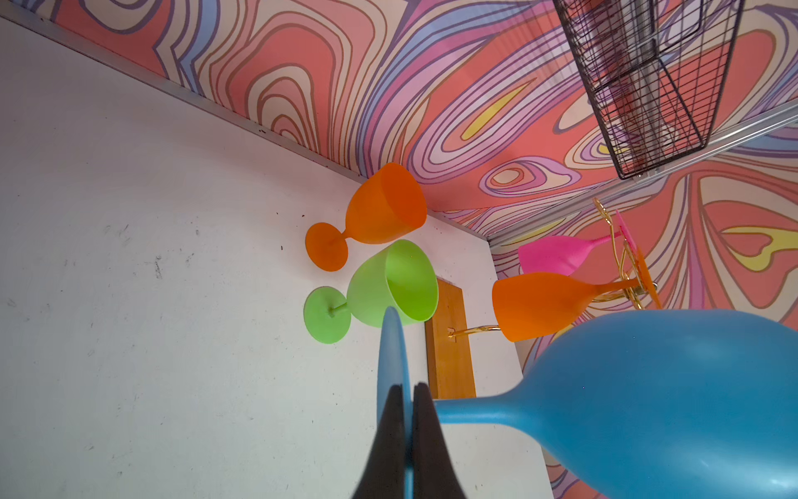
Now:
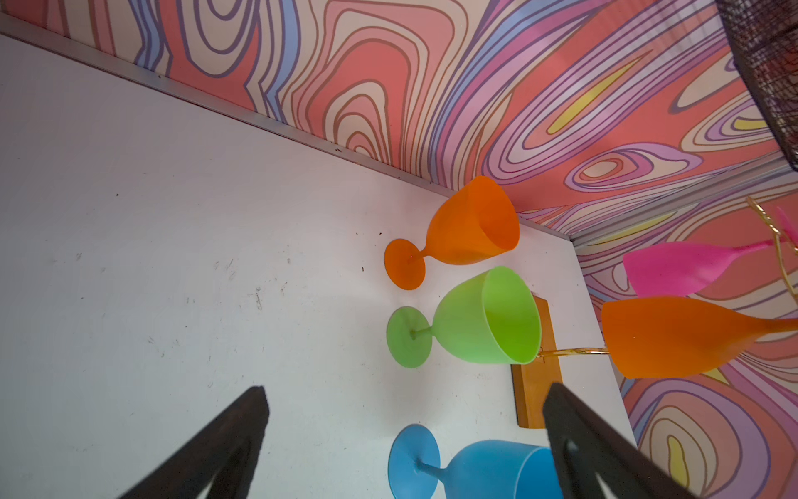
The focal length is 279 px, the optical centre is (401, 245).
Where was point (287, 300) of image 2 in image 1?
[193, 271]
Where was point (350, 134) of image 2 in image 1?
[275, 117]
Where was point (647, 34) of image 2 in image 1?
[531, 64]
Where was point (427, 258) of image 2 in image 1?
[348, 241]
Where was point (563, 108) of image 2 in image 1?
[473, 118]
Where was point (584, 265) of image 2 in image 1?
[497, 263]
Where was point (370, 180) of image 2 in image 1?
[295, 164]
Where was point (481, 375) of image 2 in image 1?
hidden
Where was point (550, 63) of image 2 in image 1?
[459, 76]
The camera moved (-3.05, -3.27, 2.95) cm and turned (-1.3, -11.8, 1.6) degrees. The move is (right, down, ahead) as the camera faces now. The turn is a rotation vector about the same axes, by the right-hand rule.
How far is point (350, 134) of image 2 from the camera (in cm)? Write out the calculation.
Match in image 1: (275, 117)
Lens distortion: small, but non-square pixels can throw off triangulation
Depth by eye ≈ 44.2 cm
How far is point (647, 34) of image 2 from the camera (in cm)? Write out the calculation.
Match in image 1: (531, 64)
Lens distortion: small, but non-square pixels can throw off triangulation
Depth by eye ≈ 35.2 cm
